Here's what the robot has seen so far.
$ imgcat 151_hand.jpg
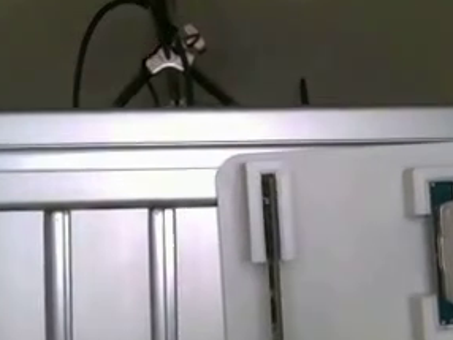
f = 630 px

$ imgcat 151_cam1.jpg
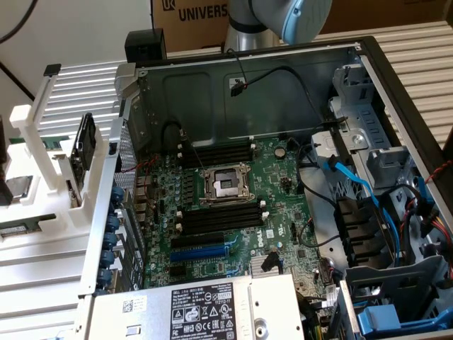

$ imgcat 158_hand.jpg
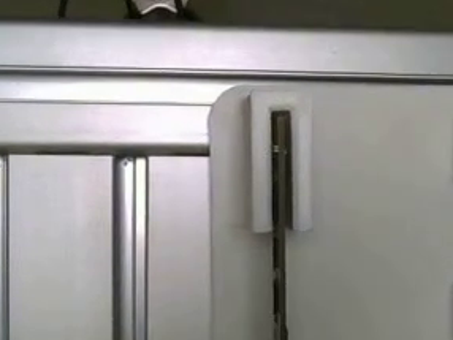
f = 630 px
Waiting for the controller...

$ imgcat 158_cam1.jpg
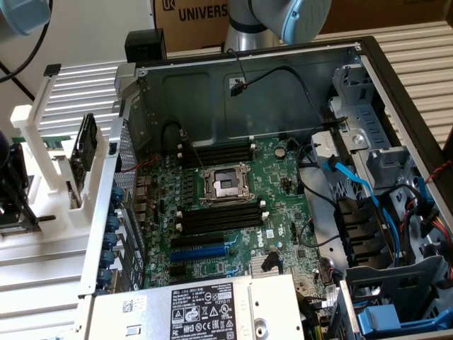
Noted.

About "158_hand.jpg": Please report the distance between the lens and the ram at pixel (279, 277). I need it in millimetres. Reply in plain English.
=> Along the camera's viewing axis, the ram at pixel (279, 277) is 162 millimetres out.
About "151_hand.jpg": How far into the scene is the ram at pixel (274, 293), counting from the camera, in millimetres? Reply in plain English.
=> Relative to the camera, the ram at pixel (274, 293) sits at a depth of 222 millimetres.
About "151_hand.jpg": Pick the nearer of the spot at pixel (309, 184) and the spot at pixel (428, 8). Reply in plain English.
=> Checking the spot at pixel (309, 184) against the spot at pixel (428, 8), the one with less depth is the spot at pixel (309, 184).
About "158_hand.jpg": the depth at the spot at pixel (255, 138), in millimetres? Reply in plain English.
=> The spot at pixel (255, 138) lies at roughly 152 millimetres from the camera.
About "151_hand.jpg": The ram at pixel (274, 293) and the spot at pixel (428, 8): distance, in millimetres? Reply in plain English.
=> The distance of the ram at pixel (274, 293) from the spot at pixel (428, 8) is about 1049 millimetres.
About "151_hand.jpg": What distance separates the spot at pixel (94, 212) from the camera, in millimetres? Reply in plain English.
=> The spot at pixel (94, 212) sits 235 millimetres from the camera.
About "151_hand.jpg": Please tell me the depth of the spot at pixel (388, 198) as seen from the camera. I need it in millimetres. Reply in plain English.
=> The spot at pixel (388, 198) appears at a camera distance of 233 millimetres.
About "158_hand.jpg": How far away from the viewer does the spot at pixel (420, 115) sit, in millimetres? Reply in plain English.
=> Along the camera's viewing axis, the spot at pixel (420, 115) is 177 millimetres out.
